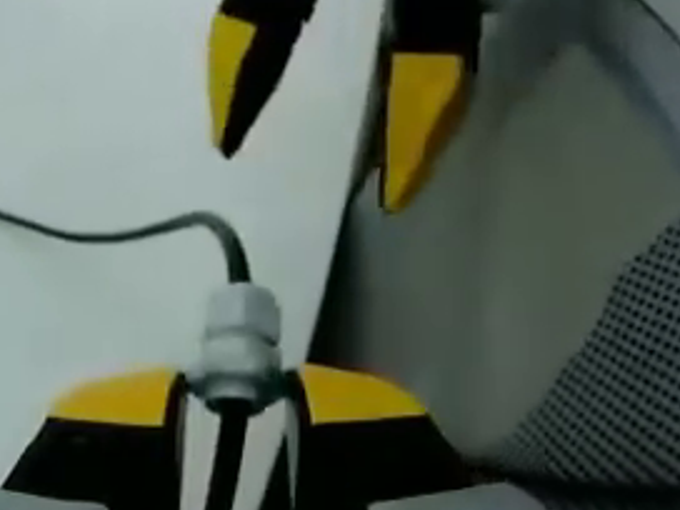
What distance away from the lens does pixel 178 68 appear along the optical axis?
0.47 m

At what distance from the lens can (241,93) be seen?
6.73 inches

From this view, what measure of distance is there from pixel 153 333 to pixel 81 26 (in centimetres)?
39.8

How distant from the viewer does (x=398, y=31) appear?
0.14 meters

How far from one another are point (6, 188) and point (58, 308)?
132mm

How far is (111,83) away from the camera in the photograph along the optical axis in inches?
17.69

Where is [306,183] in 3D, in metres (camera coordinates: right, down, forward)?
(-0.026, -0.054, 0.400)

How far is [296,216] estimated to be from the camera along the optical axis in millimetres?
381

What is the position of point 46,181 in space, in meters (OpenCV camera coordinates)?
(-0.235, -0.052, 0.376)

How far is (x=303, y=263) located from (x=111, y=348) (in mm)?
139

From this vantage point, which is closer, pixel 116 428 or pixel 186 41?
pixel 116 428

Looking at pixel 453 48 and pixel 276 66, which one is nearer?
pixel 453 48

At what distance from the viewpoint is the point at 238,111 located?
0.17m

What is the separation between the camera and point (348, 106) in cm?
45.4

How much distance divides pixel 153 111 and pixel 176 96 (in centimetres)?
2.7

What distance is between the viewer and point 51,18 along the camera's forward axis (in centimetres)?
51.4

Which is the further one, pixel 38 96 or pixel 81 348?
pixel 38 96

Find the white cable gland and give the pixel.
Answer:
[236, 333]
